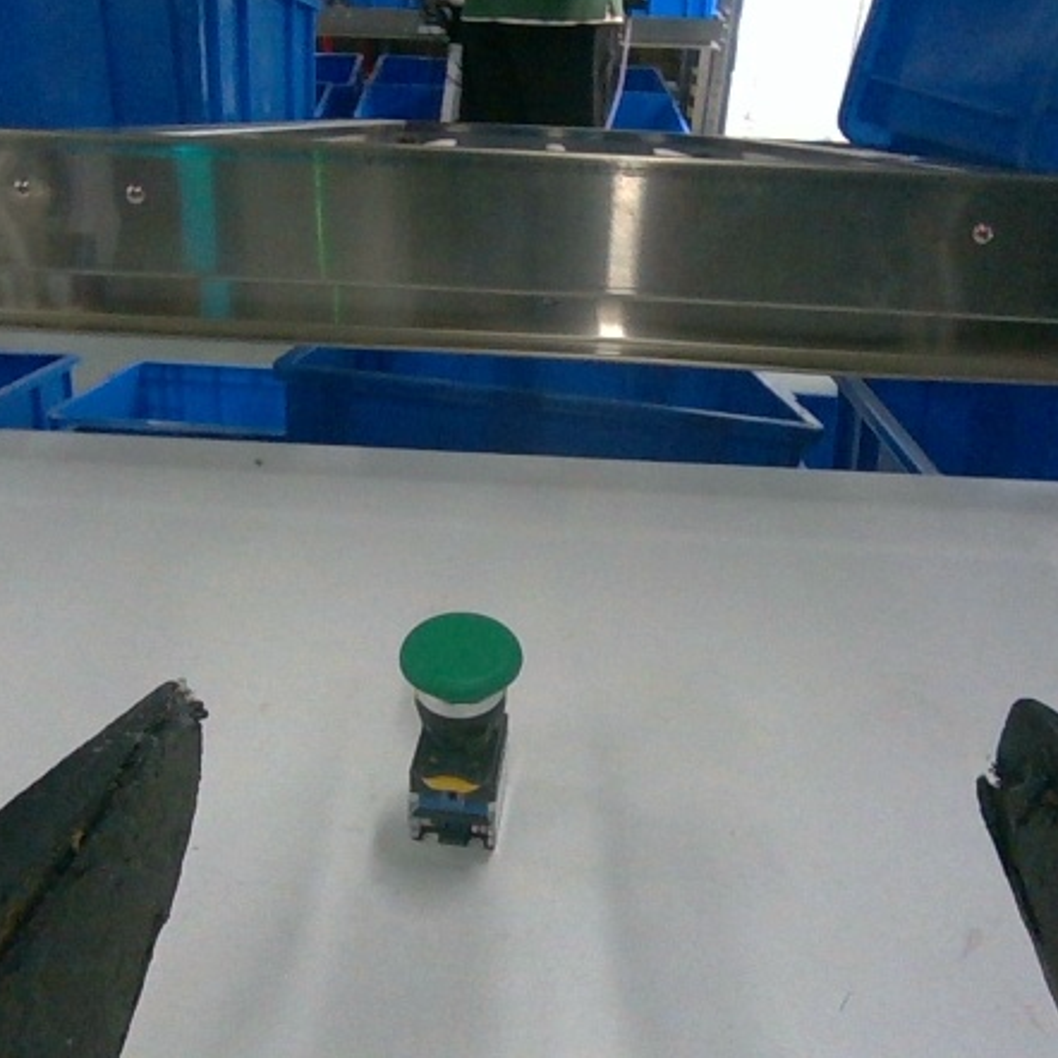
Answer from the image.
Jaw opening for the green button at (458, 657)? roughly 37 mm
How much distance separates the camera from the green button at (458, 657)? roughly 298 mm
